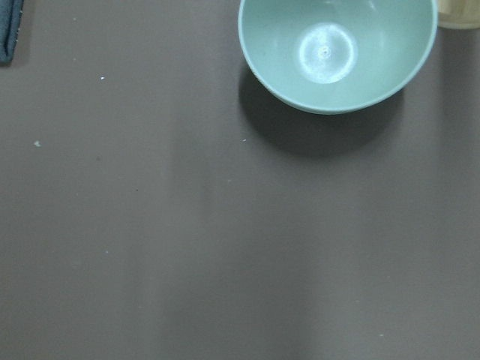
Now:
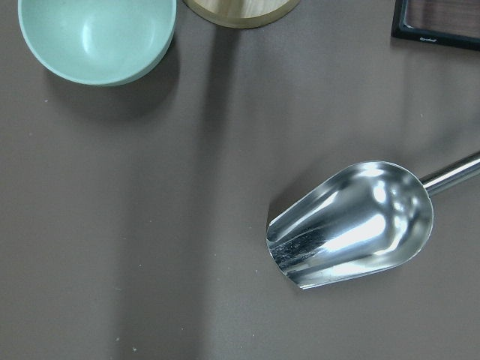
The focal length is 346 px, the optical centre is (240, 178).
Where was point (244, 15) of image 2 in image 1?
out of view
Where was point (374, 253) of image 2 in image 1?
out of view
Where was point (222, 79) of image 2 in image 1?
[459, 92]
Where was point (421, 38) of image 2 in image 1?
out of view
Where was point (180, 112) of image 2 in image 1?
[410, 137]
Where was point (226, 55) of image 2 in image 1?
[460, 62]
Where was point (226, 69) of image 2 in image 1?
[462, 79]
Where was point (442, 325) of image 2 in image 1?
out of view
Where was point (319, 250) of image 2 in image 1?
out of view
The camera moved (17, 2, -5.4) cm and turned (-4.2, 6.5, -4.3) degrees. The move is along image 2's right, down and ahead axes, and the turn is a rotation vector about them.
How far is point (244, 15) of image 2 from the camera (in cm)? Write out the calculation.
Match in image 1: out of view, so can't triangulate
Depth ≈ 34.1 cm
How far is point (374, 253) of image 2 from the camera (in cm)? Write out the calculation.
Match in image 1: out of view, so can't triangulate
Depth ≈ 32.1 cm
